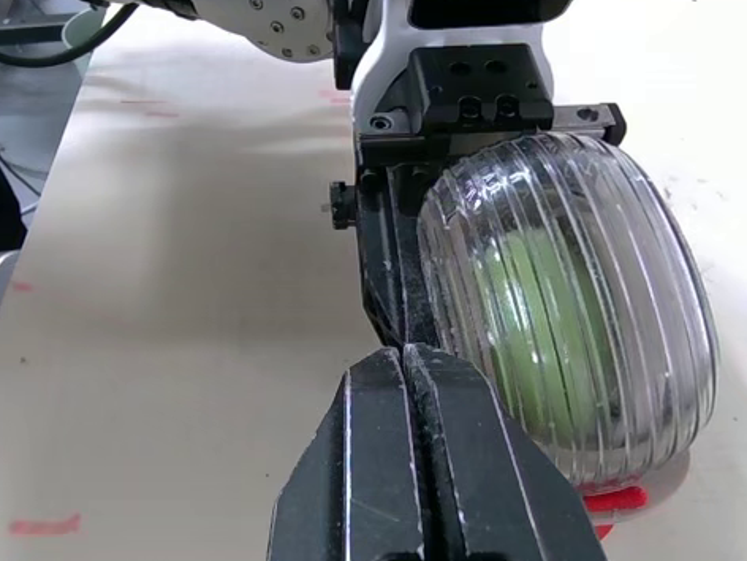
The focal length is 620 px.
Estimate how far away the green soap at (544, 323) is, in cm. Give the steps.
Physical size ~ 3.5 cm
Endpoints: (526, 232), (569, 443)
Size in the image = sqrt((569 - 526)**2 + (443 - 232)**2) = 215 px
Distance = focal length * physical size / size in the image = 620 * 3.5 / 215 = 10.1 cm
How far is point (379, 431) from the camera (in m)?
0.070
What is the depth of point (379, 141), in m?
0.154
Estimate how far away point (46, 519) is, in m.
0.180
